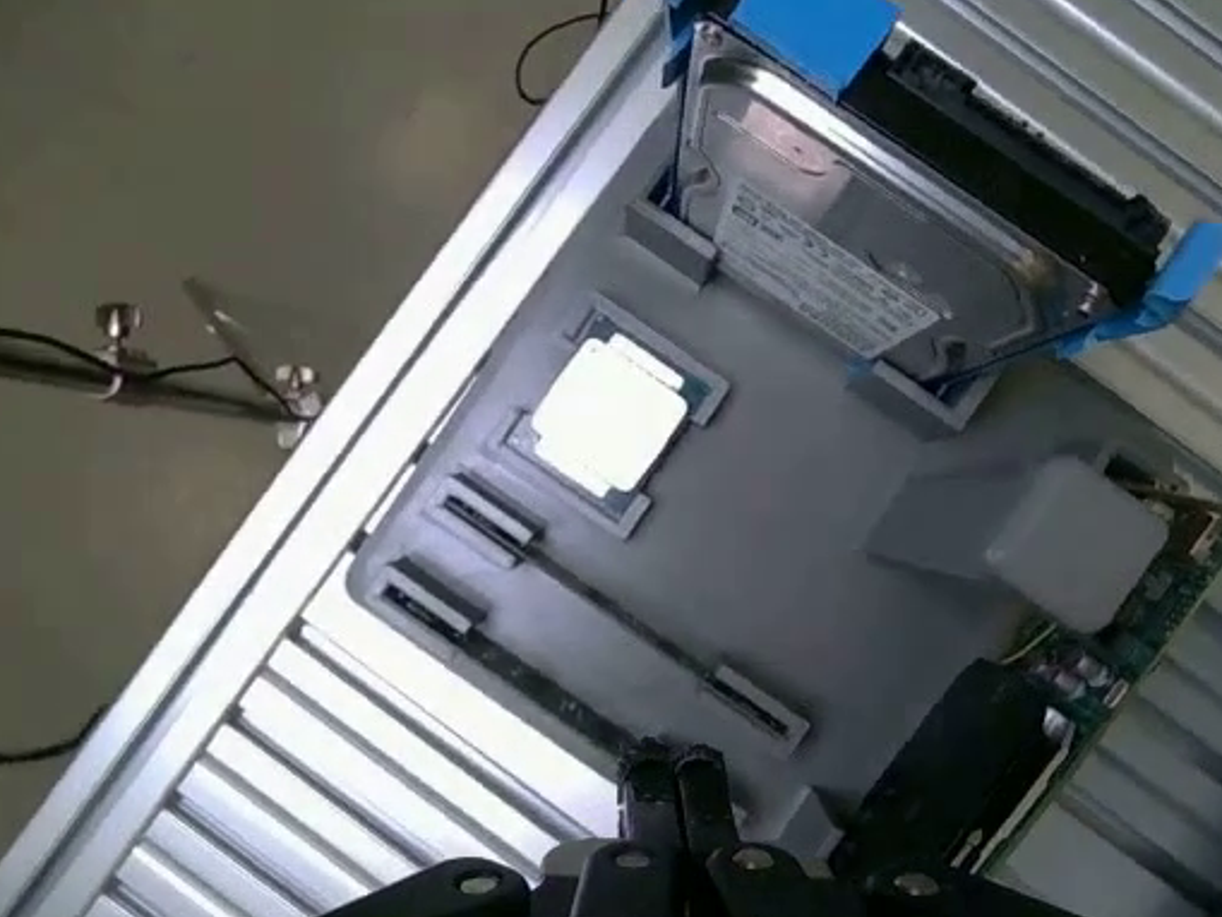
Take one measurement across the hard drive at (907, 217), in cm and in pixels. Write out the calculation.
Actual size ≈ 9.8 cm
Edge pixels: (689, 66), (1069, 330)
Size in the image = sqrt((1069 - 689)^2 + (330 - 66)^2) = 463 px
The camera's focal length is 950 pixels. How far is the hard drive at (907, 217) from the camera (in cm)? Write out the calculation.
Depth = focal length * actual size / size in the image = 950 * 9.8 / 463 = 20.1 cm
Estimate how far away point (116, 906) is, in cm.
34.6
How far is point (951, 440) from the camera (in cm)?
32.3
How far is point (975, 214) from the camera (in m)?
0.180
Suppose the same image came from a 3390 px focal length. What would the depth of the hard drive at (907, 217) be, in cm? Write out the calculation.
Depth = focal length * actual size / size in the image = 3390 * 9.8 / 463 = 71.8 cm
